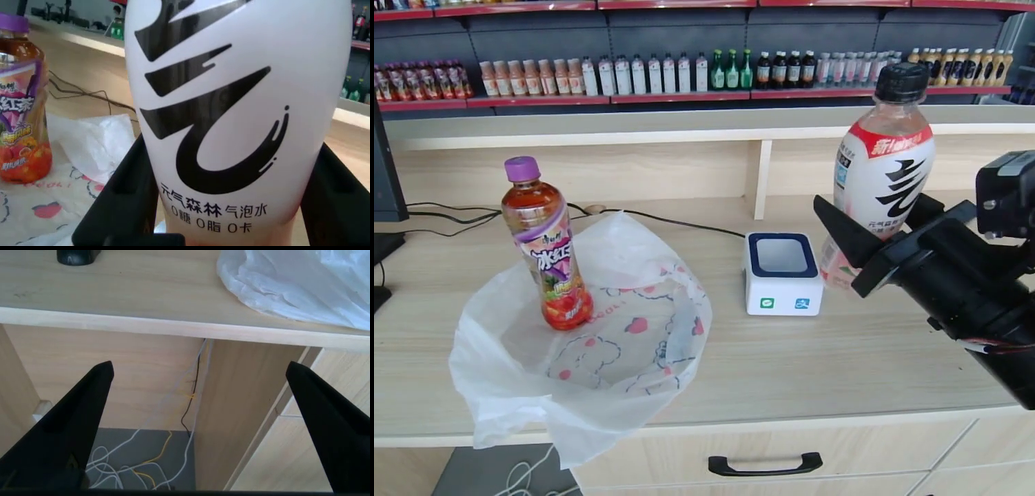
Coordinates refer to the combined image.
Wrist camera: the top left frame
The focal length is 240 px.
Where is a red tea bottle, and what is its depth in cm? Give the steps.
Location: (18, 109)
Edges: (6, 15), (30, 182)
Size in pixels = √((30 - 6)² + (182 - 15)²) = 169 px
Physical size ≈ 21.6 cm
Depth = focal length × physical size / size in pixels = 240 × 21.6 / 169 = 30.7 cm
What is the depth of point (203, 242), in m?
0.087
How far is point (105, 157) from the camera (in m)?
0.385
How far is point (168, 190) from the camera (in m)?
0.081
